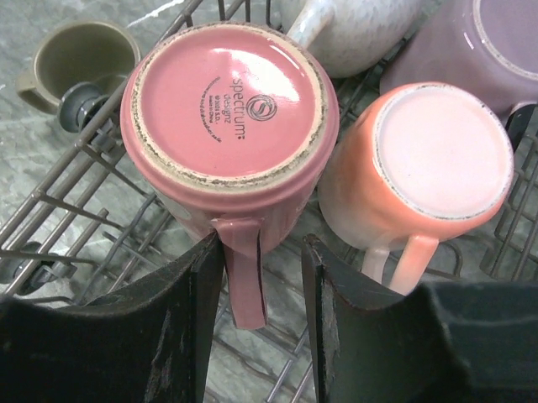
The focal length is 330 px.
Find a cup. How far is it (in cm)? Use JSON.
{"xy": [419, 172], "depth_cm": 15.8}
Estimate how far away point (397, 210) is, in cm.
15.8
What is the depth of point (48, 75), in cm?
21.1
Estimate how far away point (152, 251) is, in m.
0.235
